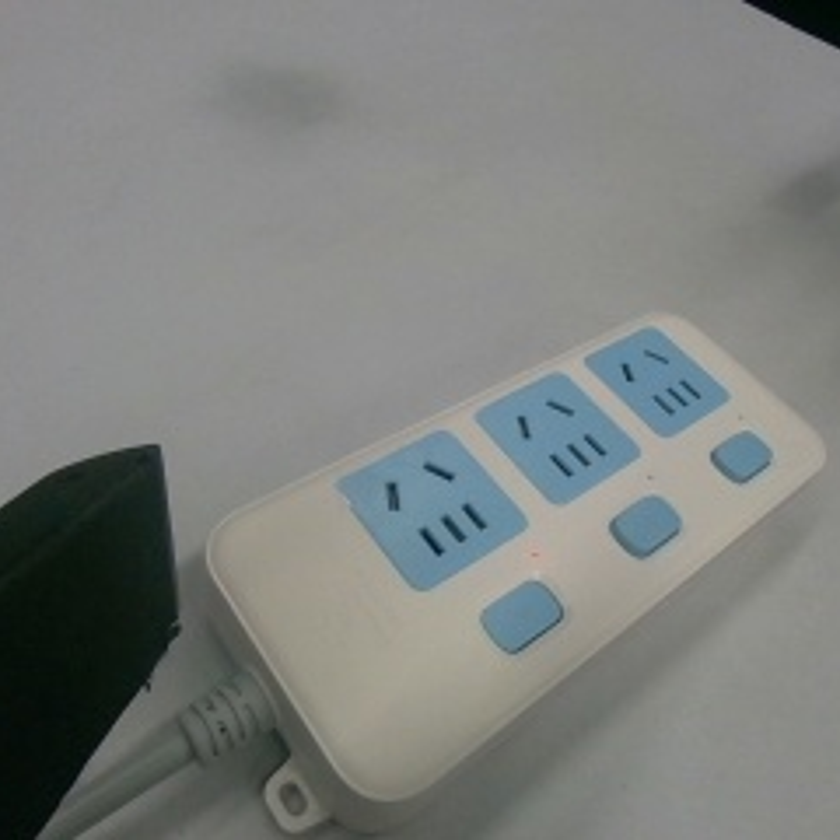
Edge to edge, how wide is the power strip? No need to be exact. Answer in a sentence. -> The power strip is roughly 0.07 meters across.
